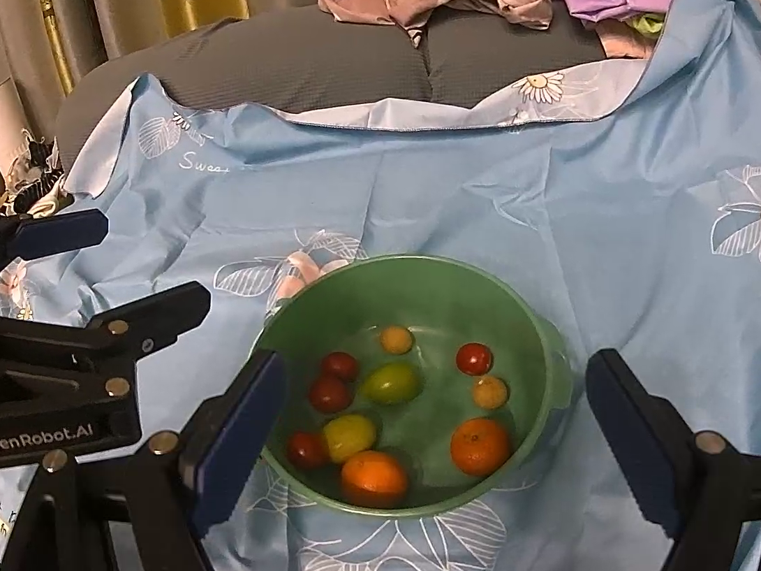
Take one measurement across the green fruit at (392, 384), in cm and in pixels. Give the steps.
Physical size: about 4.6 cm
Opposite edges: (361, 384), (422, 384)
Apparent size = 422 - 361 = 61 px
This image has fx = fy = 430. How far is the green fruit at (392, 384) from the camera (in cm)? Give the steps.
Distance = focal length * physical size / apparent size = 430 * 4.6 / 61 = 32.4 cm
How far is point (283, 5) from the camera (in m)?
0.898
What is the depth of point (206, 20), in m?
0.873
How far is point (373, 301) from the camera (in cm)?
35.4
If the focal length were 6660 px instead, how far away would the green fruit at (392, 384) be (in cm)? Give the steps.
Distance = focal length * physical size / apparent size = 6660 * 4.6 / 61 = 502.2 cm
